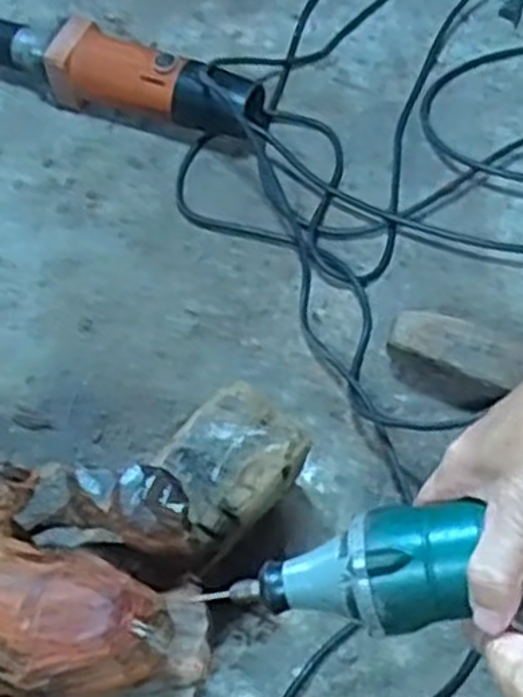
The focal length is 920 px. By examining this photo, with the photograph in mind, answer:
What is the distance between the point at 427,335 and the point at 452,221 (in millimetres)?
155

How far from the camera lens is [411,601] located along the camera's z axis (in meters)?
0.41

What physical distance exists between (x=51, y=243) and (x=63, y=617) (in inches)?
18.51

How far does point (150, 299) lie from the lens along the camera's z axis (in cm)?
79.7

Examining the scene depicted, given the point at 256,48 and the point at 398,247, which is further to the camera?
the point at 256,48

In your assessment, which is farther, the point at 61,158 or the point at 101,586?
the point at 61,158

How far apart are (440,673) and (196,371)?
0.30 meters

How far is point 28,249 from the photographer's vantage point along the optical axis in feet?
2.73

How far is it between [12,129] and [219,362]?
1.095 ft

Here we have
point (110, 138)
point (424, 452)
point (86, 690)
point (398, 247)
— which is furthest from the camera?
point (110, 138)

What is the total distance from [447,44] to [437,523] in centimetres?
63.6

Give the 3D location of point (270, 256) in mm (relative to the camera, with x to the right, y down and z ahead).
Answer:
(8, -81, 808)

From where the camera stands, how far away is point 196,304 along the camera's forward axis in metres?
0.79

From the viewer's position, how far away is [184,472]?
0.60 meters

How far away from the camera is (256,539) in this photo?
0.71 metres

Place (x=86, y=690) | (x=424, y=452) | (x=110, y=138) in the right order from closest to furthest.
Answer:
(x=86, y=690) < (x=424, y=452) < (x=110, y=138)

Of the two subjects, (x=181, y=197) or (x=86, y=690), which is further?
(x=181, y=197)

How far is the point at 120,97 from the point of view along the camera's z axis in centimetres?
85.7

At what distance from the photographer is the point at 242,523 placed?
23.94 inches

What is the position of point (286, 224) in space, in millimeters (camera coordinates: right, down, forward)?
(22, -110, 814)

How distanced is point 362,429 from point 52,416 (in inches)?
9.88

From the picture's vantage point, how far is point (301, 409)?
74.4 centimetres

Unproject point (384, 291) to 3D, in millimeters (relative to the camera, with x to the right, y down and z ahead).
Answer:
(105, -49, 788)
